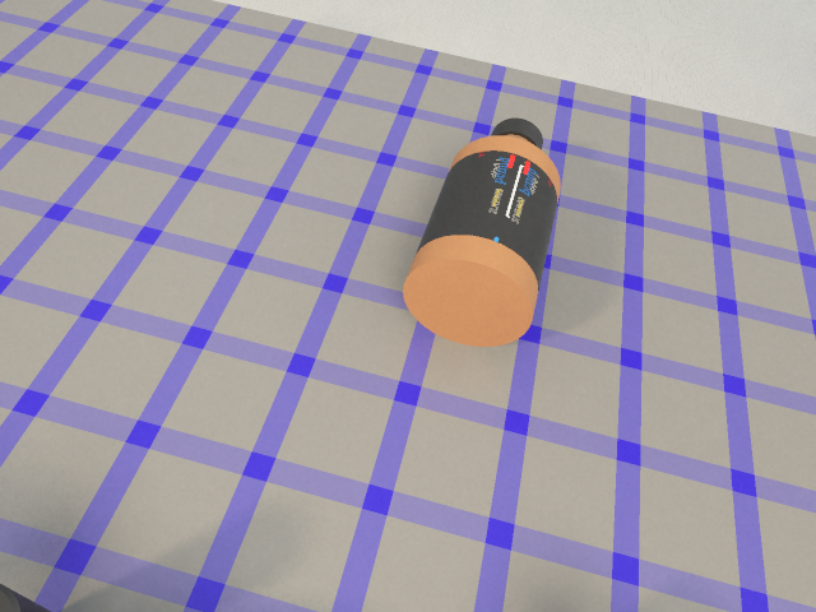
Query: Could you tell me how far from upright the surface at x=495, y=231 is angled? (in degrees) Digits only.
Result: 84
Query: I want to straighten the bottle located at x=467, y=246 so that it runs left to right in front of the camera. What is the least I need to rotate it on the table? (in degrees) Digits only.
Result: 73
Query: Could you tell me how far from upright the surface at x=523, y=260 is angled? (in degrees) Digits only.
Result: 52
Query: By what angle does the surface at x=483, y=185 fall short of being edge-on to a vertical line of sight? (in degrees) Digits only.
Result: 74
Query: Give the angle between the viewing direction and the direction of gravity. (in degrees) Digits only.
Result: 37
